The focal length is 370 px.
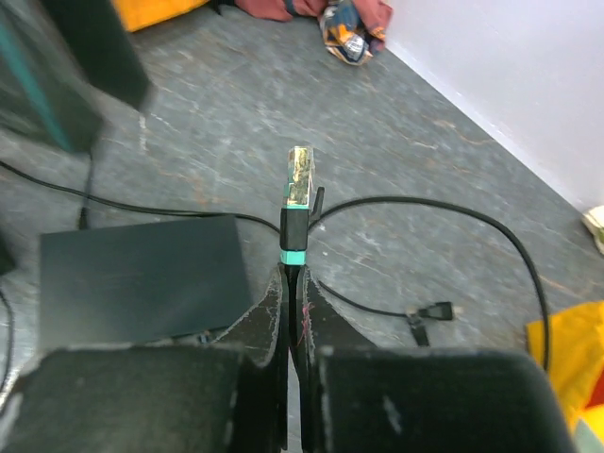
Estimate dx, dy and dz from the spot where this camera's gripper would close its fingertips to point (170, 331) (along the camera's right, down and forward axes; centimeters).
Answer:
(-9.9, 6.0, 13.8)

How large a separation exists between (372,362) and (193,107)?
1.411 feet

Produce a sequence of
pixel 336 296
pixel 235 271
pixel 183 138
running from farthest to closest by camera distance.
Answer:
pixel 183 138 > pixel 336 296 > pixel 235 271

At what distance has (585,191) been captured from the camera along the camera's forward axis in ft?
1.748

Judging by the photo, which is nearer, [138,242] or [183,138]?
[138,242]

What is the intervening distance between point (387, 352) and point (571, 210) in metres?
0.636

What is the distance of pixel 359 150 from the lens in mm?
462

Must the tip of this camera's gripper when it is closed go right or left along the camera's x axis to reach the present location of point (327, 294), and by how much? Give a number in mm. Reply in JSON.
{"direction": "right", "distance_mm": 28}

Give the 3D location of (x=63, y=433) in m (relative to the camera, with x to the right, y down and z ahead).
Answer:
(-0.019, 0.017, 0.030)

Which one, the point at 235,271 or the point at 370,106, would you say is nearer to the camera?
the point at 235,271

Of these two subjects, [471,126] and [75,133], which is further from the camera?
[471,126]

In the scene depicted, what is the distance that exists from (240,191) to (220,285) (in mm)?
115

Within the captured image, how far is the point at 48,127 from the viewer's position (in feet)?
0.284

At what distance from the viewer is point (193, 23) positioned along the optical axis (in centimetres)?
47.4

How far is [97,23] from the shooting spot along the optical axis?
0.148m

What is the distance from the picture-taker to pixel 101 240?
30.1 centimetres

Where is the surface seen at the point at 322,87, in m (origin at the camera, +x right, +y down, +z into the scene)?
(0.029, -0.188, 0.492)

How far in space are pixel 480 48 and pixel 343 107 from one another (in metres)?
0.217

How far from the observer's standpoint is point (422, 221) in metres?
0.442

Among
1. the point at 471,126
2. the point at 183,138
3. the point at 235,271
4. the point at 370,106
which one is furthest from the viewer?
the point at 471,126

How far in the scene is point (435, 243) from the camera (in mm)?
434

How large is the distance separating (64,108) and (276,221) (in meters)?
0.301

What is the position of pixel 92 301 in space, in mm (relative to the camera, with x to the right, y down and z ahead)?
(-159, 56, 279)

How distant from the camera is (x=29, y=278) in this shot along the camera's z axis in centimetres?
29.6

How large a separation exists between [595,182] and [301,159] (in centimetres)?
56.7

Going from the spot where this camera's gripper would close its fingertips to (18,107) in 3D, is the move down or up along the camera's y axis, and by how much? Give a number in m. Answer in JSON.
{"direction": "up", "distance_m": 0.048}

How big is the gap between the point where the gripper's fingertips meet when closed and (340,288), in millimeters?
232
